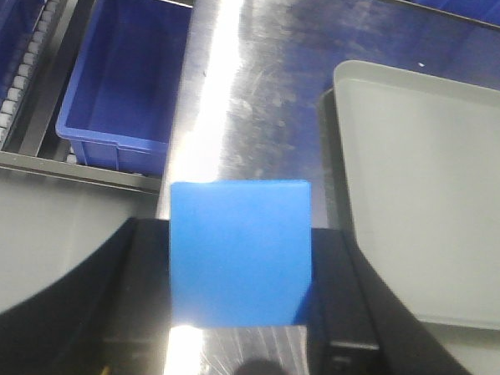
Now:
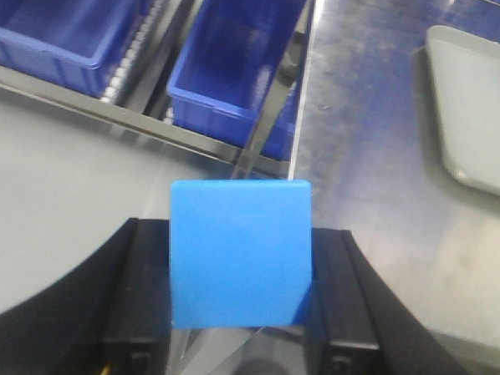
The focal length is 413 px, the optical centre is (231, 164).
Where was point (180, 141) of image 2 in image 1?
[91, 179]
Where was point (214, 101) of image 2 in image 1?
[116, 138]
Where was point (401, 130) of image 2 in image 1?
hidden
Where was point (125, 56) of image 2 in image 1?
[14, 84]
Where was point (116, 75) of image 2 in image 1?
[4, 109]
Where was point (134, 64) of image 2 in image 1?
[26, 92]
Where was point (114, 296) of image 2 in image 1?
on the gripper
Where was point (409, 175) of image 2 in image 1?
hidden
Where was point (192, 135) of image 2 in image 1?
[103, 172]
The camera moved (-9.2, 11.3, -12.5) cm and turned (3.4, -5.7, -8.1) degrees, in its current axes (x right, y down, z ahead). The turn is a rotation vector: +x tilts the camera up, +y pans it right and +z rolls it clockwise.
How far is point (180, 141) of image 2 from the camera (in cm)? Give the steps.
Same point in image 1: (91, 179)
Lens distortion: small
Corrected for the turn = (91, 179) rotated by (-3.4, 5.7, 8.1) degrees = (133, 186)
Shift in x = 133 - 180 = -47 px
Pixels from centre = 133 - 231 = -98 px
Depth = (focal length * move right - pixels from centre * move ahead) / shift = (413 * (-9.2) - (-98) * (-12.5)) / (-47) = (-3799.6 - 1225) / (-47) = -5024.6 / (-47) = 106.9 cm
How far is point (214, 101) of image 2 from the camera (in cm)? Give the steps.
Same point in image 1: (116, 138)
Lens distortion: small
Corrected for the turn = (116, 138) rotated by (-3.4, 5.7, 8.1) degrees = (162, 150)
Shift in x = 162 - 214 = -52 px
Pixels from centre = 162 - 231 = -69 px
Depth = (focal length * move right - pixels from centre * move ahead) / shift = (413 * (-9.2) - (-69) * (-12.5)) / (-52) = (-3799.6 - 862.5) / (-52) = -4662.1 / (-52) = 89.7 cm
